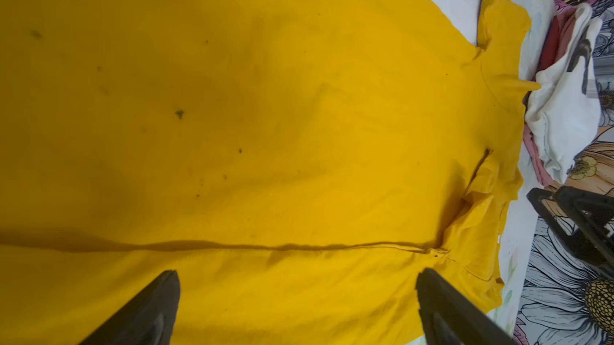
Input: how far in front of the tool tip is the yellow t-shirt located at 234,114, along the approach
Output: About 7.1 cm, forward only.
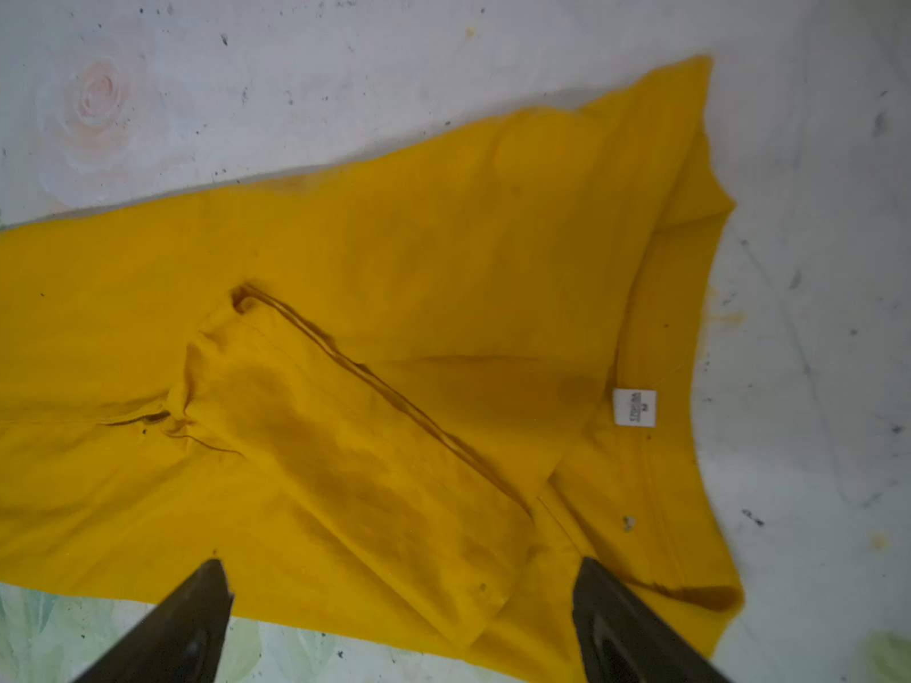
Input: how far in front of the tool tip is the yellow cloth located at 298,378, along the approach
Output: About 8.9 cm, forward only.
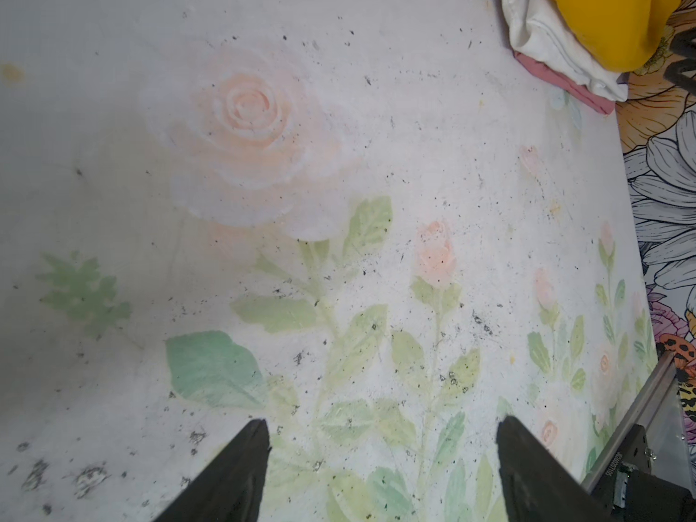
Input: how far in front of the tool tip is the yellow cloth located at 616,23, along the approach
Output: About 31.4 cm, forward only.
